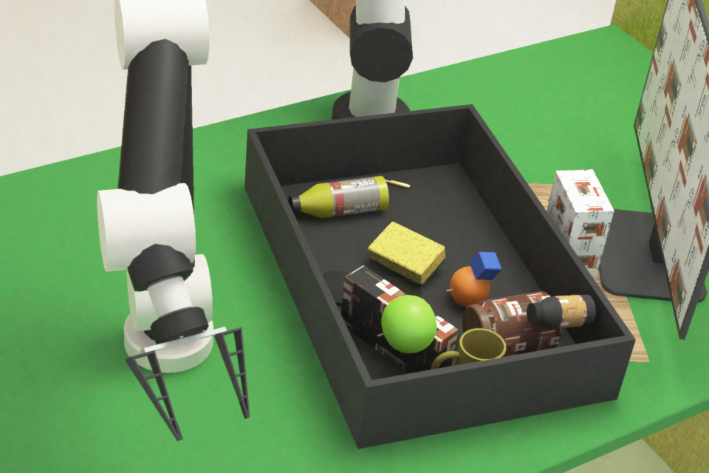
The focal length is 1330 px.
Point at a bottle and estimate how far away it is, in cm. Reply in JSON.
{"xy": [343, 198], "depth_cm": 217.2}
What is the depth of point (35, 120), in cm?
387.0
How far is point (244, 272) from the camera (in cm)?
208.2
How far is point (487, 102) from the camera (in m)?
2.526
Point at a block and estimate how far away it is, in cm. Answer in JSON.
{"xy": [485, 266], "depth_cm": 199.9}
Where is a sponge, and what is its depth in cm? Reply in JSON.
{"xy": [407, 253], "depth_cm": 208.2}
